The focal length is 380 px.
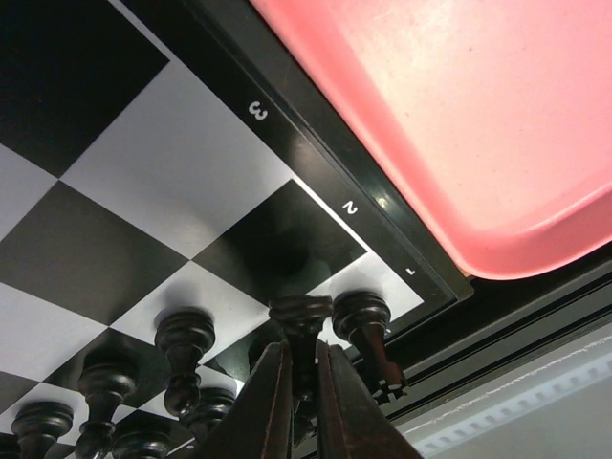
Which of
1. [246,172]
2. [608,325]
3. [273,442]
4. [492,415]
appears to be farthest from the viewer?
[492,415]

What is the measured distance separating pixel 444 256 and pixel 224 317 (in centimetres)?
6.5

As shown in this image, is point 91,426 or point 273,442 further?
point 91,426

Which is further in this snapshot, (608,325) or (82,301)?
(608,325)

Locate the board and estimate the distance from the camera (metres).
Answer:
(171, 182), 0.075 metres

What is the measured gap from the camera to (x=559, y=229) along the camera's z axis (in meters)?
0.123

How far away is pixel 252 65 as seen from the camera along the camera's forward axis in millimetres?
64

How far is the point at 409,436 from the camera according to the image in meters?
0.229

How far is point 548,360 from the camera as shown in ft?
0.640

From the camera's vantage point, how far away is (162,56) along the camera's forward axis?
6.0 cm

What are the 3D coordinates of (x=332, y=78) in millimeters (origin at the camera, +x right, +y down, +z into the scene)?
(6, -29, 70)

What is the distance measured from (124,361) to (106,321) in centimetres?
1.8

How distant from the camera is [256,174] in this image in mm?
77

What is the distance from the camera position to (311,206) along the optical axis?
0.085 m

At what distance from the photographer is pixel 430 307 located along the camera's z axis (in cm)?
12.0

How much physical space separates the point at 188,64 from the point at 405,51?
46 mm

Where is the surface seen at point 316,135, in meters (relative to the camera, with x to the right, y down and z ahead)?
(0.003, -0.019, 0.074)

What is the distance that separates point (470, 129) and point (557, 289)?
106 mm
